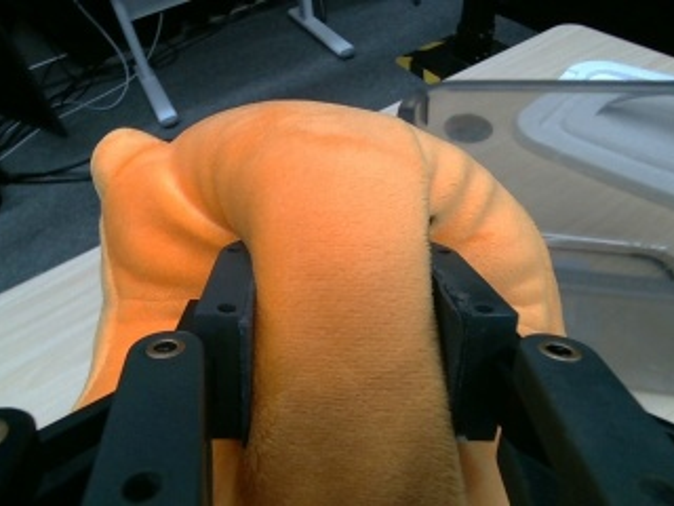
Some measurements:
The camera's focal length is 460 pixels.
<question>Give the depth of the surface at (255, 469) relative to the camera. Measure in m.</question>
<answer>Approximately 0.078 m.</answer>
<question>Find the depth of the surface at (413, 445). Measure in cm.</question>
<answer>Approximately 7.9 cm.</answer>
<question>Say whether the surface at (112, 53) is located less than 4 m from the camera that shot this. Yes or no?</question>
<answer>Yes.</answer>
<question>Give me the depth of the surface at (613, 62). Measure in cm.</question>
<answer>Approximately 54.4 cm.</answer>
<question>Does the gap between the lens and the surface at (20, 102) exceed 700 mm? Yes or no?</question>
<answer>Yes.</answer>
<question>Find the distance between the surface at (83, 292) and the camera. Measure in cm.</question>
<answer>Approximately 38.7 cm.</answer>
